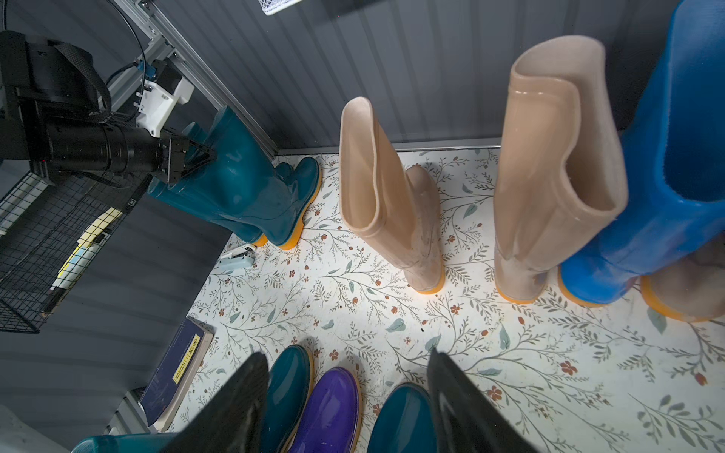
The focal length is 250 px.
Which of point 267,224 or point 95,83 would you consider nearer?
point 95,83

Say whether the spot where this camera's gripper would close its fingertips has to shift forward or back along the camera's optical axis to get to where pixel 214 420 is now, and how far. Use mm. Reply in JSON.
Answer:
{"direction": "back", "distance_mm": 32}

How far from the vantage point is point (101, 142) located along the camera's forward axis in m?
0.297

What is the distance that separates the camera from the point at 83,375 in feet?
1.836

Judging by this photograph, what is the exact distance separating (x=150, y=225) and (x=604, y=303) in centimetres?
86.3

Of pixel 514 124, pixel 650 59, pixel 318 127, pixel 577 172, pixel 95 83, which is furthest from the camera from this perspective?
pixel 318 127

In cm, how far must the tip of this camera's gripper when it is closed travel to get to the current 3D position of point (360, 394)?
34.3

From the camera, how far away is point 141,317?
63.4 centimetres

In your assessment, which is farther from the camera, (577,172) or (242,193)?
(242,193)

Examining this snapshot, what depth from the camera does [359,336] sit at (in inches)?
17.30

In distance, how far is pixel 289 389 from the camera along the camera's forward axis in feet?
1.334

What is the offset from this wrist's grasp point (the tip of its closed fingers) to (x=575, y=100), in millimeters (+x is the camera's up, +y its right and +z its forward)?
(132, 160, 86)

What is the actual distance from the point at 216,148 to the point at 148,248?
0.379m

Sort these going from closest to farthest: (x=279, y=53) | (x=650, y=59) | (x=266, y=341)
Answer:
(x=650, y=59) → (x=266, y=341) → (x=279, y=53)

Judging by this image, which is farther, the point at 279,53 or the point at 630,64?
the point at 279,53

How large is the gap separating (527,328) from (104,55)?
0.914 meters

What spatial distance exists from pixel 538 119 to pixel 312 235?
18.70 inches

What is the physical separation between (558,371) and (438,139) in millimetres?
452

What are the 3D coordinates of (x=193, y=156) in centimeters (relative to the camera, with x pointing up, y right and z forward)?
(9.8, -25.3, 40.9)

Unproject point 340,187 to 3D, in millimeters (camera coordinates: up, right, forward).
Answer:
(31, -10, 241)

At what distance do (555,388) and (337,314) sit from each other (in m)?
0.322

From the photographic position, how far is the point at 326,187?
663 mm

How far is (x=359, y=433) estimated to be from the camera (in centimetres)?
36.7

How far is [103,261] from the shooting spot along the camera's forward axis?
56.4 cm

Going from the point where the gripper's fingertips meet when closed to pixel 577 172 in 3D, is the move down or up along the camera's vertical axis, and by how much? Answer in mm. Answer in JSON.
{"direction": "up", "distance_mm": 80}

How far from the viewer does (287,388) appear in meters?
0.408

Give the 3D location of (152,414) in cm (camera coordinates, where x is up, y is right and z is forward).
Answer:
(-37.5, -41.5, 53.1)
